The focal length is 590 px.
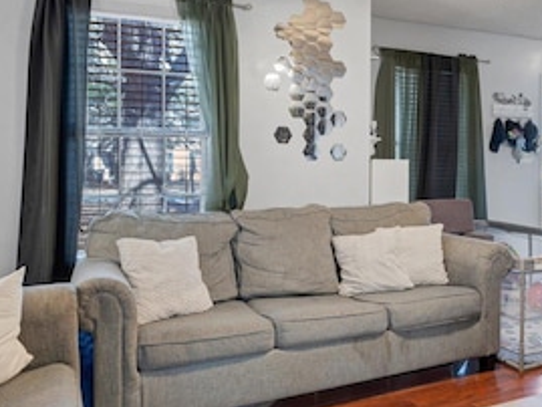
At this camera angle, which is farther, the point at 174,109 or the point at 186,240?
the point at 174,109

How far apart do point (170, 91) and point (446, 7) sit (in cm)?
252

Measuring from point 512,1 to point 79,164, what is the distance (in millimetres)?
3513

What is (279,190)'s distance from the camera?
4222mm

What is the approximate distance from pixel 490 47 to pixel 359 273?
358cm

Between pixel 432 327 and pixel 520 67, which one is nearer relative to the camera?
pixel 432 327

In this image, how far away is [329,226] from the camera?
3610 mm

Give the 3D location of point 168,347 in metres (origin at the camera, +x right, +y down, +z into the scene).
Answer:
(-0.42, 0.62, 2.75)

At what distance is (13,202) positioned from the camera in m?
3.74

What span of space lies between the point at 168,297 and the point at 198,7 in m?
1.92

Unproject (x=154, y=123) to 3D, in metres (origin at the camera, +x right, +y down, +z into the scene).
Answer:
(-0.72, -0.53, 3.99)

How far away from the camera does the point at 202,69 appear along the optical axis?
390cm

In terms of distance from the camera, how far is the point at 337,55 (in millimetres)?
4251

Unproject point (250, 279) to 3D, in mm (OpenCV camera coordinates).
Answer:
(-84, 406, 3345)

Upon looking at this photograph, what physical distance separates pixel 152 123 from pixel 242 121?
579 mm

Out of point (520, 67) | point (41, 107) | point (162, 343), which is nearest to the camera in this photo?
point (162, 343)

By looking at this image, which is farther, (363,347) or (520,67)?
(520,67)

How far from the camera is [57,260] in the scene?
3715 mm

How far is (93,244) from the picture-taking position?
10.6 ft

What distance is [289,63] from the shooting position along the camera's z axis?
13.6 ft

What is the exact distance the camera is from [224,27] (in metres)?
3.89

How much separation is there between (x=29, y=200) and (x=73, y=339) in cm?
143

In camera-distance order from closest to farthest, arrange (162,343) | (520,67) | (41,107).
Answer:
(162,343) → (41,107) → (520,67)
